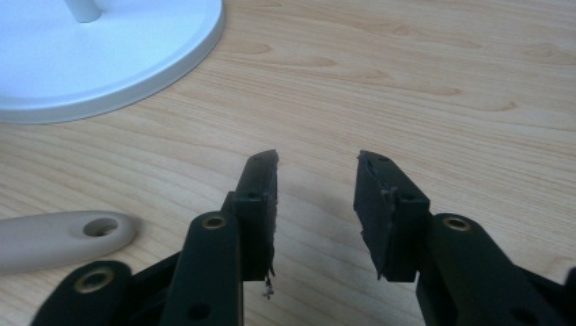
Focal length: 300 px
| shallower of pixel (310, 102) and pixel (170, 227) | Pixel (170, 227). |
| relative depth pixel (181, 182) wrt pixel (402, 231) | 8 centimeters. |
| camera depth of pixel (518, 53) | 21 centimeters. |
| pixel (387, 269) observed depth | 8 centimeters. |
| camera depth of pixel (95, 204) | 15 centimeters. |
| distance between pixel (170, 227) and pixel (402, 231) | 11 centimeters. |
